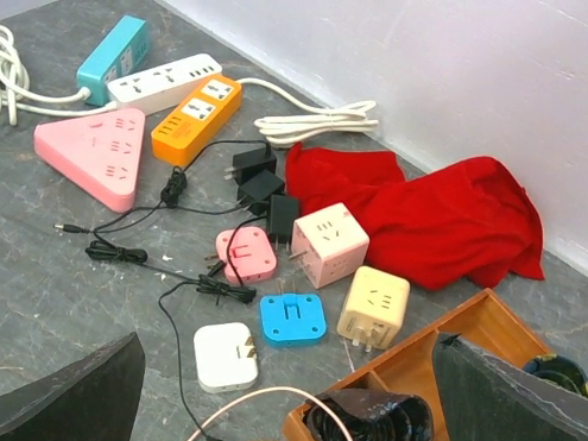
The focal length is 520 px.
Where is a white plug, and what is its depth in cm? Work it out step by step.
Position in the image: (223, 341)
Edges: (196, 360), (256, 354)
Size in pixels = √((256 − 196)² + (360 − 354)²) = 60 px
Real size ≈ 5.6 cm
Distance from the camera = focal length × real size / size in pixels = 520 × 5.6 / 60 = 48.5 cm
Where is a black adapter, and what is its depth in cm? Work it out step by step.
Position in the image: (283, 205)
Edges: (280, 242), (285, 195)
Size in pixels = √((285 − 280)² + (242 − 195)²) = 47 px
Real size ≈ 5.5 cm
Distance from the camera = focal length × real size / size in pixels = 520 × 5.5 / 47 = 60.9 cm
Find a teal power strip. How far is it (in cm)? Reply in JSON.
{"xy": [115, 58], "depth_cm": 67.1}
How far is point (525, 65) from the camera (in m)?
0.572
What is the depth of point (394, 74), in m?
0.682
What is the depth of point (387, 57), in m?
0.675
